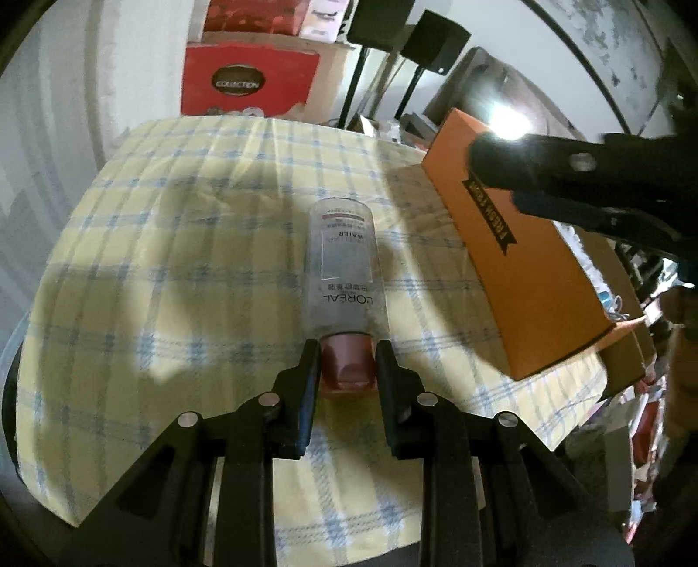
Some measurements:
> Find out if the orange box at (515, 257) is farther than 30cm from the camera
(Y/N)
N.
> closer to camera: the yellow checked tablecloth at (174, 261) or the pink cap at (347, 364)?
The pink cap is in front.
